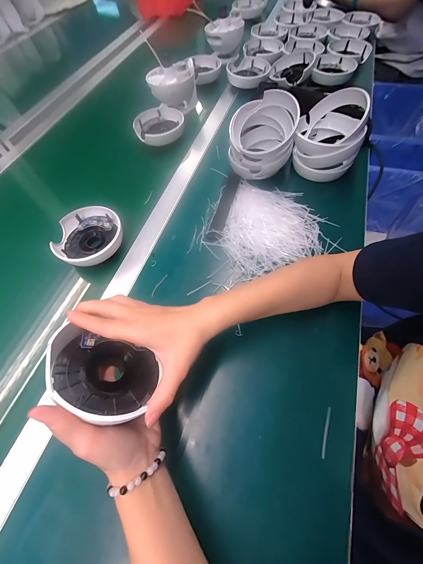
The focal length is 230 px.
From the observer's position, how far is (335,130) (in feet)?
1.539

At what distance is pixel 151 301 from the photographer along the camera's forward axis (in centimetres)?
36.9

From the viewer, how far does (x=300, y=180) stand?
0.489 meters

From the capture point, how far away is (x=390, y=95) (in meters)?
0.950

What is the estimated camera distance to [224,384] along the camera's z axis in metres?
0.310

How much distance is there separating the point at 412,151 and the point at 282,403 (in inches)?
37.63

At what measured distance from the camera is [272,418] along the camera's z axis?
0.287 m

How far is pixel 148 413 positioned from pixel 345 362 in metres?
0.250

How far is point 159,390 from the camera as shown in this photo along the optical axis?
8.26 inches

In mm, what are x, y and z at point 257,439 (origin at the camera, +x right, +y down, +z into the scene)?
(55, 187, 277)

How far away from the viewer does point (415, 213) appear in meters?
0.729

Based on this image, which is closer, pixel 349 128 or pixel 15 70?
pixel 349 128

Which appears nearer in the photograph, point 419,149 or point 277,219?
point 277,219

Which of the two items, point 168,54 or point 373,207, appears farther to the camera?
point 168,54

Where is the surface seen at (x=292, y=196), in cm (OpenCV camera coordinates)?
(15.8, -16.8, 45.8)

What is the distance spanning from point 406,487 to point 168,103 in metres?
0.816

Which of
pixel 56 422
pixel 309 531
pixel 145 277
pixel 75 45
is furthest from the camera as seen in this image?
pixel 75 45

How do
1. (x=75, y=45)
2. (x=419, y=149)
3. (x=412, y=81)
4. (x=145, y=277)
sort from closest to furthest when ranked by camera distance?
(x=145, y=277) < (x=419, y=149) < (x=412, y=81) < (x=75, y=45)

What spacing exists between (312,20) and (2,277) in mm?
1464

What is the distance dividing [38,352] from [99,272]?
0.180m

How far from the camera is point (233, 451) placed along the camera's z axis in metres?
0.271

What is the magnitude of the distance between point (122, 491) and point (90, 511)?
0.131 m

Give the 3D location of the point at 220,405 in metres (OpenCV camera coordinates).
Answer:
(0.011, 0.158, 0.297)
